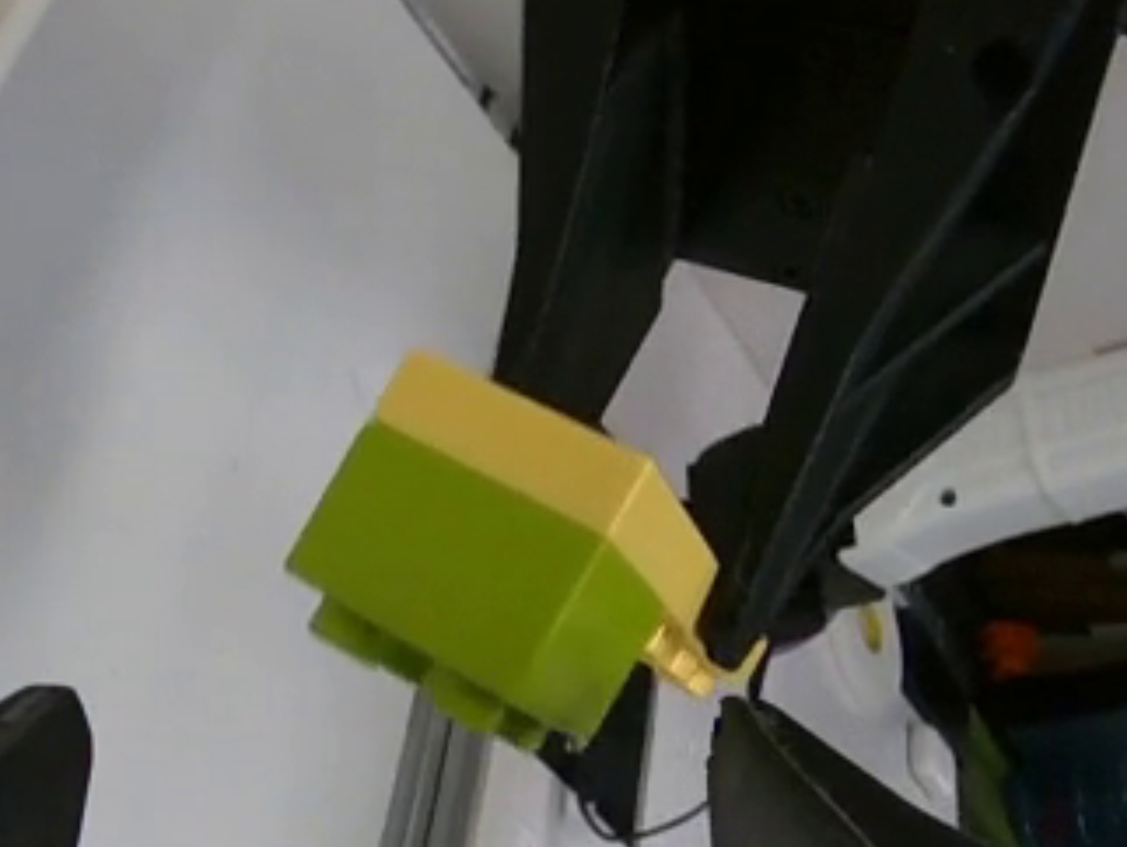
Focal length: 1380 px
Grasp planning: width of the lime green lego near <460, 582>? Tell me briefly.
The estimated width of the lime green lego near <460, 582> is 0.023m.
Give the true size of the lime green lego near <460, 582> along its longest axis. Tell me briefly.
From one end to the other, the lime green lego near <460, 582> is roughly 0.038m.
Could you estimate how far the lime green lego near <460, 582> is from the camera? Tell me briefly.
Measured from the camera, the lime green lego near <460, 582> is 0.143m away.
